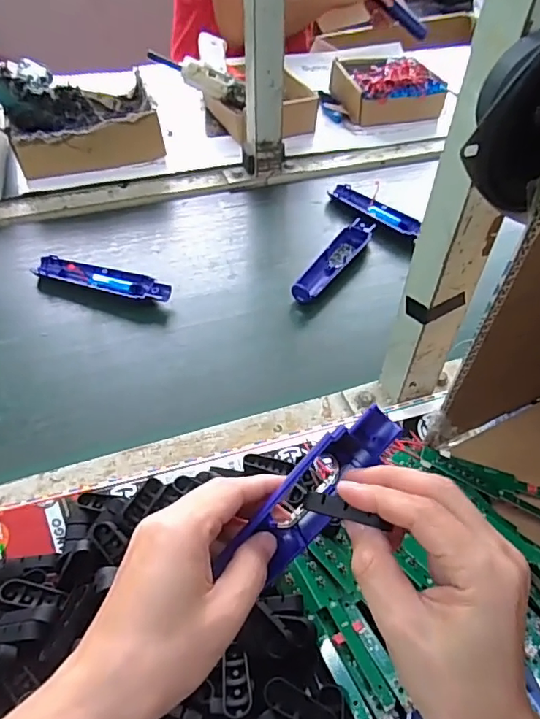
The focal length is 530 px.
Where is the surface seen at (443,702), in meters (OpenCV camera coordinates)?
(0.077, 0.154, 0.229)

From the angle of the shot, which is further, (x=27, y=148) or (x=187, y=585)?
(x=27, y=148)

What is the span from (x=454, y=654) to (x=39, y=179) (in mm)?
794

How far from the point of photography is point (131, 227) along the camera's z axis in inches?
29.30

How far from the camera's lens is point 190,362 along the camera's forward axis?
1.905 ft

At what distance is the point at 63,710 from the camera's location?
0.717 feet

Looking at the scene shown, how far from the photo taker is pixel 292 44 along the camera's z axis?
4.048ft

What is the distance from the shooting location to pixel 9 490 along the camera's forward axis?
46.2cm

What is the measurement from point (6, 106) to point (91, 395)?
1.664 feet

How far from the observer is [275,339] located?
60.9cm

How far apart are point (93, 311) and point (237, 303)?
0.548ft

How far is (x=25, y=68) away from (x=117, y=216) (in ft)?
0.985

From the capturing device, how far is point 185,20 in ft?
4.027

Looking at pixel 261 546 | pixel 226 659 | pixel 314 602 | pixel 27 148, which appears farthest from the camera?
pixel 27 148

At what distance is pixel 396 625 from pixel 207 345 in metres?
0.405

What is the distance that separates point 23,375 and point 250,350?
0.235m

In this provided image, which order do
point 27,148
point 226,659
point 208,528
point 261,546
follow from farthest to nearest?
1. point 27,148
2. point 226,659
3. point 261,546
4. point 208,528

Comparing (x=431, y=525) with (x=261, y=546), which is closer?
(x=431, y=525)

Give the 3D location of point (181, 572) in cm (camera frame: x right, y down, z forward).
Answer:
(-4.1, 10.0, 24.6)

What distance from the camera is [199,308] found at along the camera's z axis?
636mm

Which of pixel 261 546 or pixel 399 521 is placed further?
pixel 261 546

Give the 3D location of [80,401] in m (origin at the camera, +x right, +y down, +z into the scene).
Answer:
(-0.188, 0.042, 0.535)

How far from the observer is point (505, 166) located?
0.931 feet
